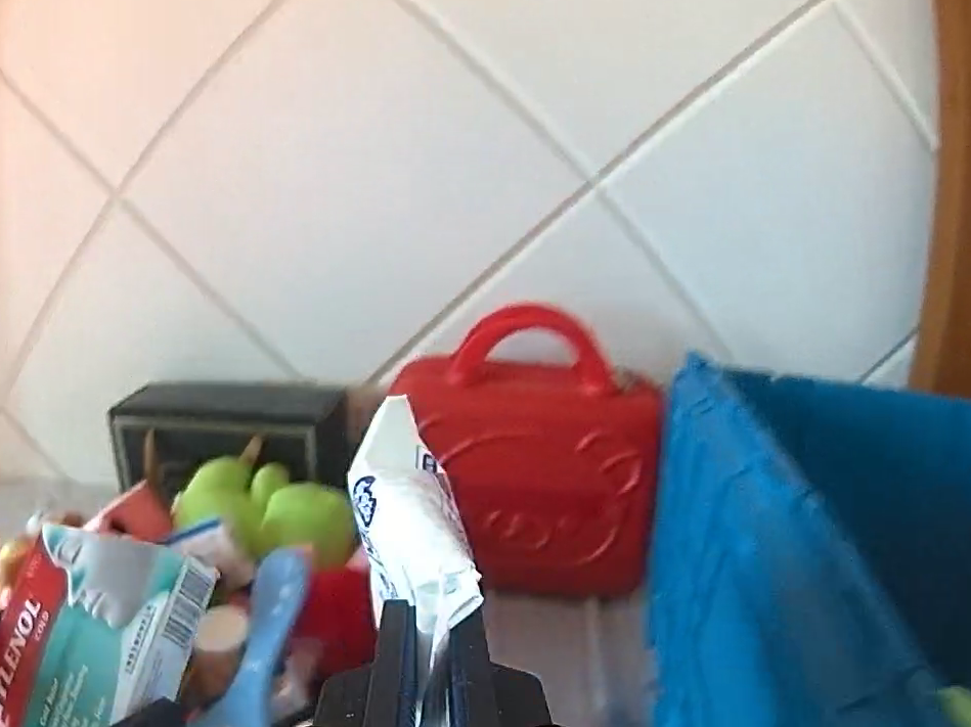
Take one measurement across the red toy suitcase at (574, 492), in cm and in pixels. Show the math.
Physical size ≈ 31.5 cm
Edges: (488, 315), (623, 593)
Apparent size = sqrt((623 - 488)^2 + (593 - 315)^2) = 309 px
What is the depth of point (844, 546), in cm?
20.4
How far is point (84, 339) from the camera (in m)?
0.779
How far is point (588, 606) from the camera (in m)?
0.636
